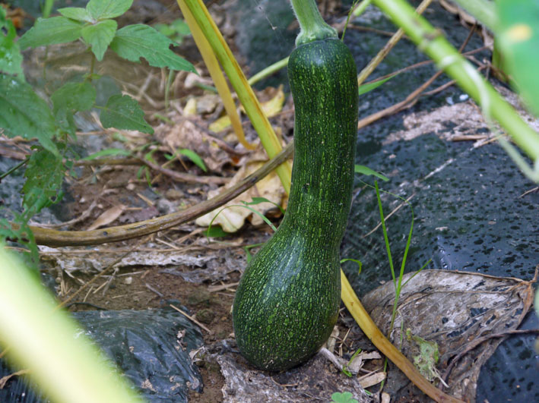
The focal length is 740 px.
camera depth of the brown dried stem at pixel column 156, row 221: 0.605 m
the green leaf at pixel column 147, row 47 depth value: 0.547 m
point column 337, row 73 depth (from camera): 0.527 m
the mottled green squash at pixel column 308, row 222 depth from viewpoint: 0.564 m
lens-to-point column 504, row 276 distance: 0.571 m
